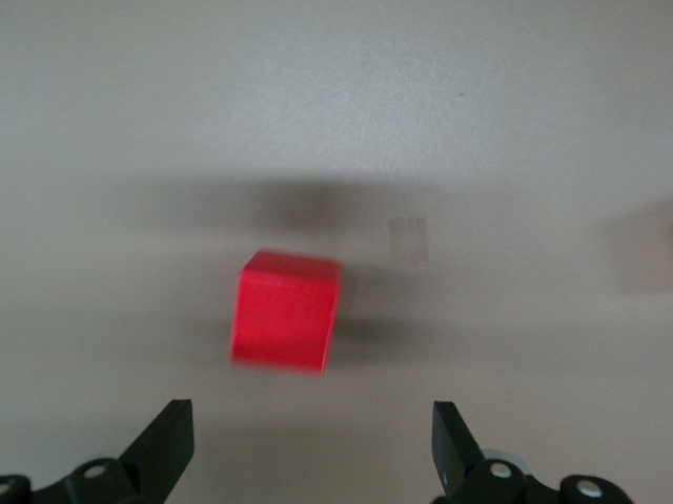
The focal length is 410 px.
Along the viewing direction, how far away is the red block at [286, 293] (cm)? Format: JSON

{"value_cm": 20}

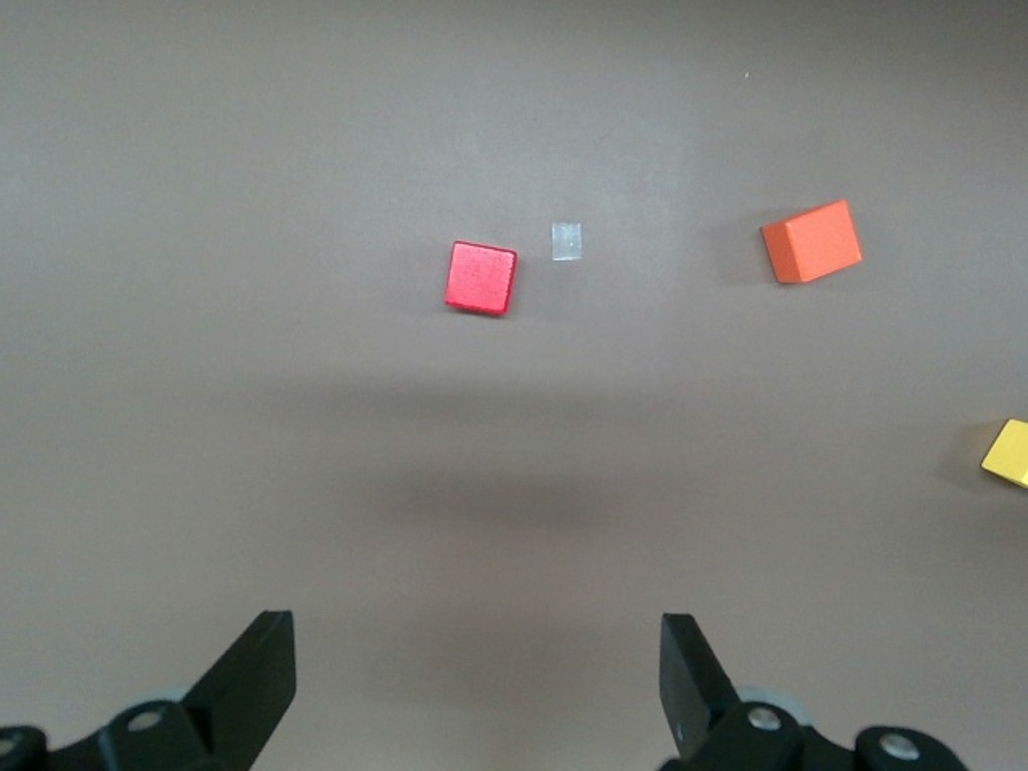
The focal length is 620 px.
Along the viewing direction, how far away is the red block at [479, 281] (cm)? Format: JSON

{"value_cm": 48}

